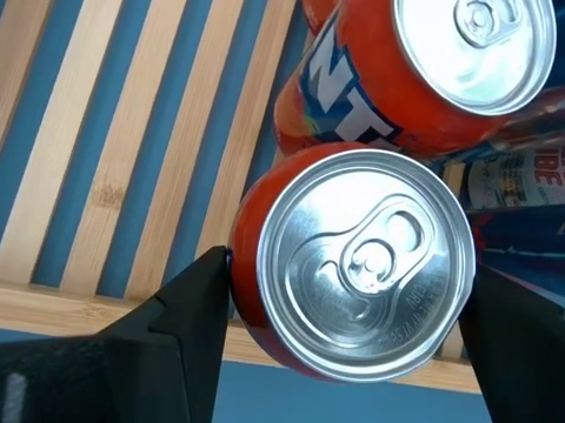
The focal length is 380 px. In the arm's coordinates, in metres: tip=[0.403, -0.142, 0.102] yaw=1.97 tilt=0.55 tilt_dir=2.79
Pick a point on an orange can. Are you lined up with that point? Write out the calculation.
Orange can: pixel (354, 264)
Going straight down, the gripper lands at: (356, 276)
Gap right in the image ≈ -0.012 m
Gap up in the image ≈ 0.006 m
Image right, in the arm's axes = (cos(yaw), sin(yaw)) = (cos(1.97), sin(1.97)) = (-0.389, 0.921)
Image up, in the arm's axes = (-sin(yaw), cos(yaw)) = (-0.921, -0.389)
Move = gap right * image right + gap up * image up = -0.012 * (-0.389, 0.921) + 0.006 * (-0.921, -0.389) = (-0.001, -0.013) m
Target = tip + move = (0.403, -0.142) + (-0.001, -0.013) = (0.402, -0.155) m
Length of the move = sqrt((-0.001)^2 + (-0.013)^2) = 0.013 m
Lined up (within 0.02 m)? 0.013 < 0.02, so yes
